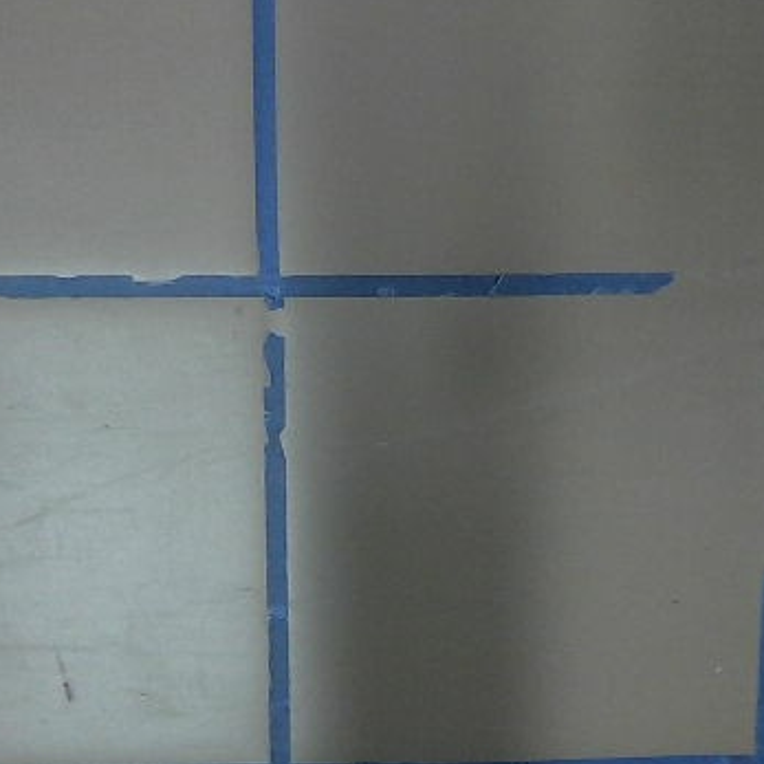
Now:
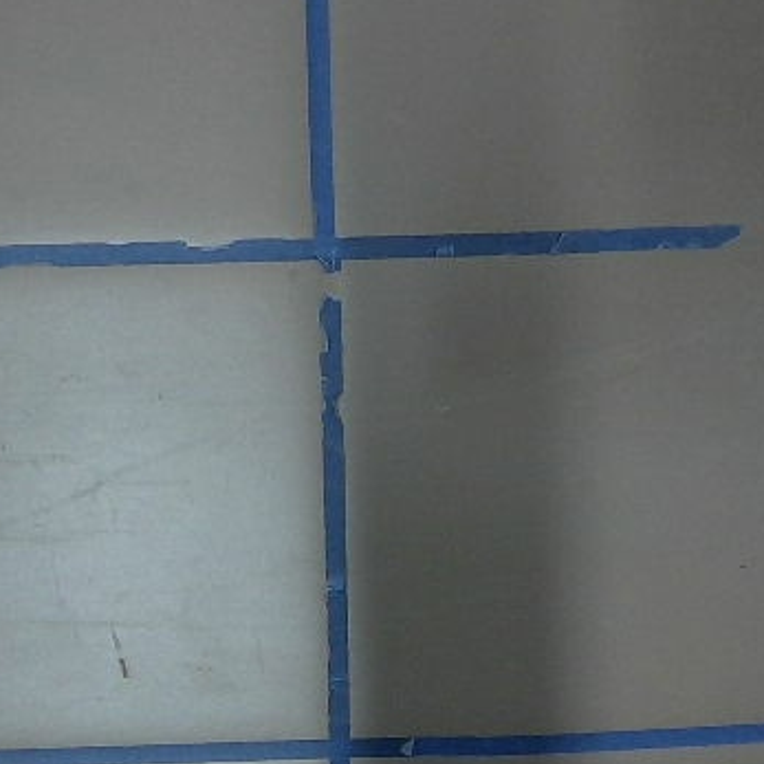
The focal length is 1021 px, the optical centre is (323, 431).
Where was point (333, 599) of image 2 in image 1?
[275, 627]
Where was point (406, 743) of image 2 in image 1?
out of view
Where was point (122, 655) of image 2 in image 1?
[66, 678]
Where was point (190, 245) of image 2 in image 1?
[137, 280]
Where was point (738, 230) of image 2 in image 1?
[671, 277]
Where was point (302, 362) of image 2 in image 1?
[247, 395]
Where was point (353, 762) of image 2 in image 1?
out of view
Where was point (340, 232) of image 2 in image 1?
[283, 270]
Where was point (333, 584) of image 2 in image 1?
[275, 612]
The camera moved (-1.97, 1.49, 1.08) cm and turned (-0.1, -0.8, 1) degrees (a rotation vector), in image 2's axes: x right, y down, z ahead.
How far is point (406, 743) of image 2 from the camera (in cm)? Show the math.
In image 1: out of view, so can't triangulate
Depth ≈ 49.6 cm
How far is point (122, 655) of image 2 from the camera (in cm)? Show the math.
In image 1: (66, 678)
Lens distortion: small
With the camera's turn undone = (66, 678) rotated by (0.1, 0.8, -1) degrees = (86, 680)
Parallax in x = 86 − 122 = -36 px
Pixels from centre = 86 − 323 = -237 px
Depth = (focal length × move right − pixels from centre × move ahead) / parallax = (1021 × (-1.97) − (-237) × 1.08) / (-36) = (-2011.37 − (-255.96)) / (-36) = -1755.41 / (-36) = 48.8 cm
